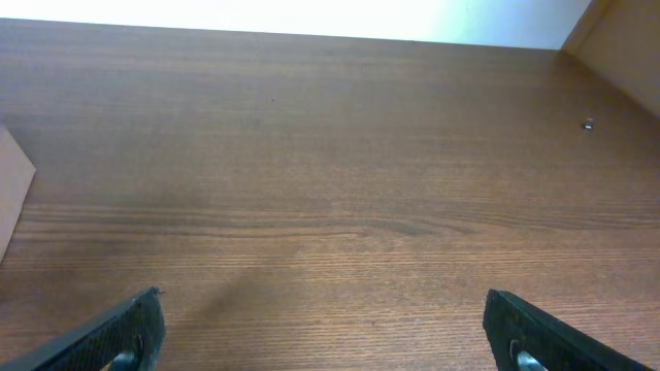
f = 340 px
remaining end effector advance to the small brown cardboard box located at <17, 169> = 18 cm
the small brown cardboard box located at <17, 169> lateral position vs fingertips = 25 cm left
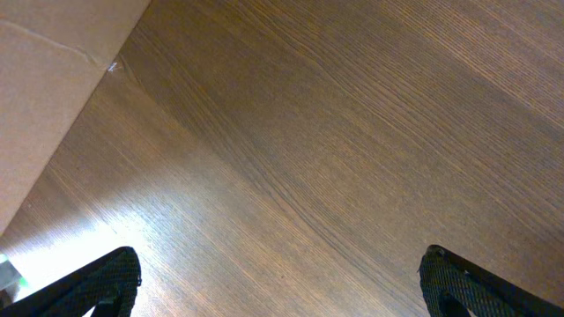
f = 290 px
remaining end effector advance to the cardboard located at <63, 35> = 32 cm
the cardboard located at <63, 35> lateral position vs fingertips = 28 cm left
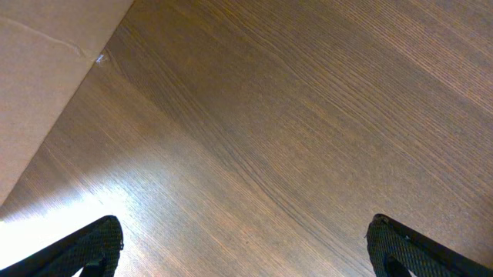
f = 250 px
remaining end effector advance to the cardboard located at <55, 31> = 32 cm
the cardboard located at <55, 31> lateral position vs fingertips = 28 cm left
